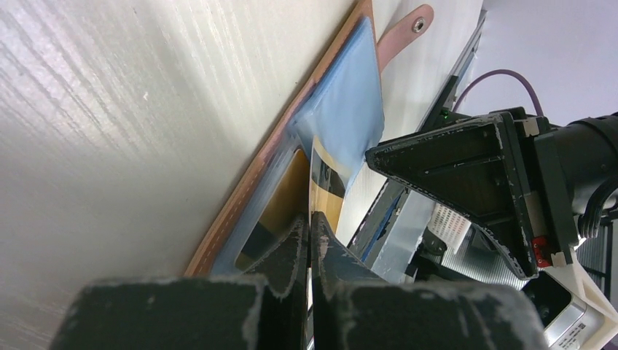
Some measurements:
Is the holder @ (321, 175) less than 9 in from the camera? Yep.
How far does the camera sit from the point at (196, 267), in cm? 10.9 cm.
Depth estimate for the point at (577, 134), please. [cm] 18.9 cm.
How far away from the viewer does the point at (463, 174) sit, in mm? 194 mm.
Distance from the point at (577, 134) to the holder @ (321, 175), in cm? 16.1 cm.
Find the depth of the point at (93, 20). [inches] 2.5 in.
